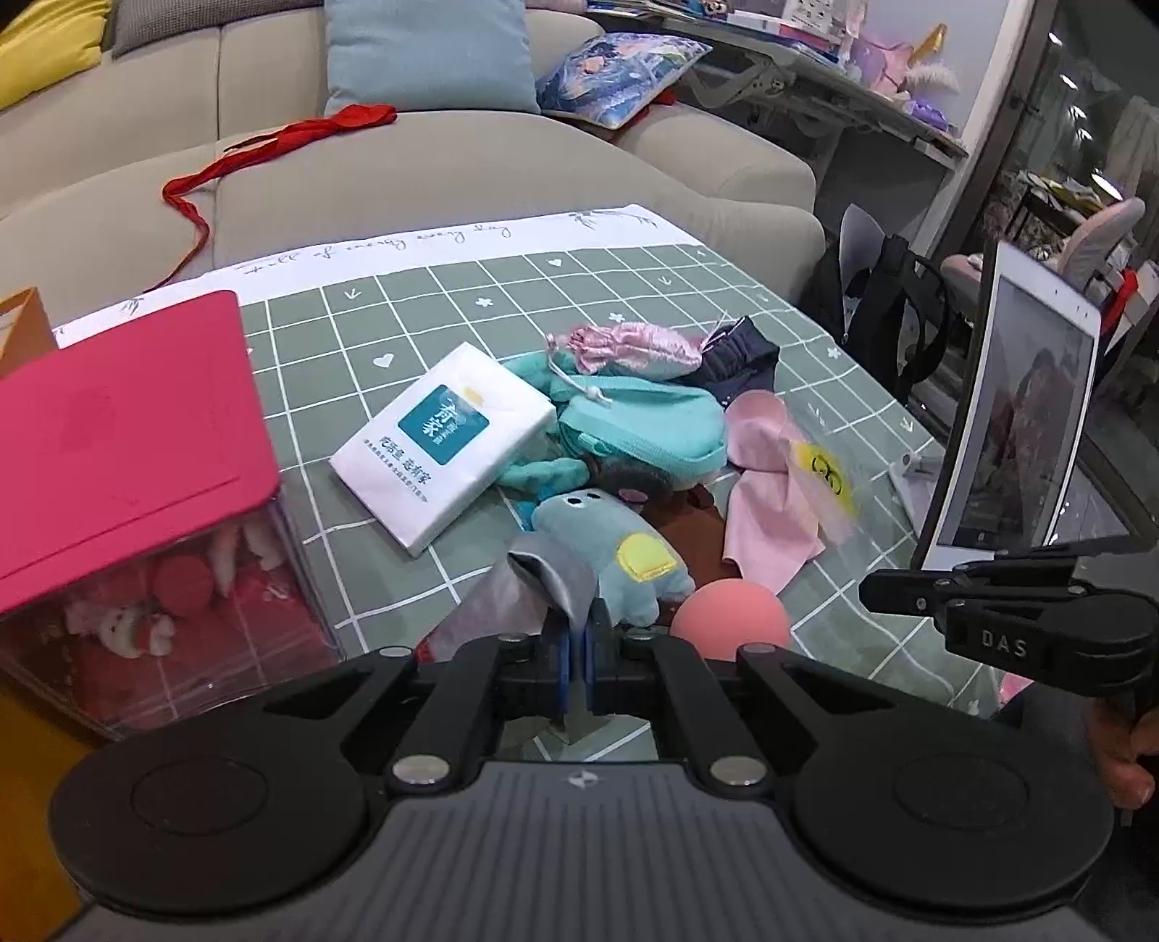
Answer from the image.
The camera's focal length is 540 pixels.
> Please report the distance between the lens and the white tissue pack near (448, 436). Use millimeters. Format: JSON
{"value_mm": 253}
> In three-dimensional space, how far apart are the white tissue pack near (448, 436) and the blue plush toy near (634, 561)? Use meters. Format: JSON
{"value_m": 0.106}
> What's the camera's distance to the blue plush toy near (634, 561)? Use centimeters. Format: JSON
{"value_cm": 21.6}
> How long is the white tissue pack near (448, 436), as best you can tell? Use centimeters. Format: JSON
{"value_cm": 9.8}
